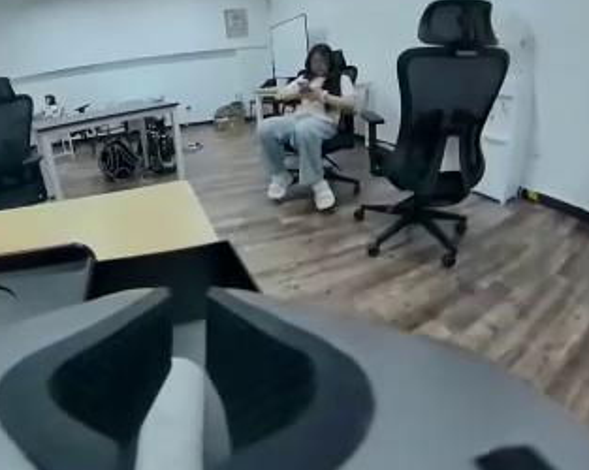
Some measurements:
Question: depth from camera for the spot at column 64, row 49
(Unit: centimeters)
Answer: 293.0 centimeters

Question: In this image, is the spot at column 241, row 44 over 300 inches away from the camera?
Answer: no

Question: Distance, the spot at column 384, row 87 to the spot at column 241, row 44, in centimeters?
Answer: 310.1 centimeters

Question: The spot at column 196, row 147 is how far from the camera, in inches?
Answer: 138.0 inches

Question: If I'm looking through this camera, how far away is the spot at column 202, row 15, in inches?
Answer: 149.6 inches

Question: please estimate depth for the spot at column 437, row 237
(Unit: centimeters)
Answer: 158.4 centimeters

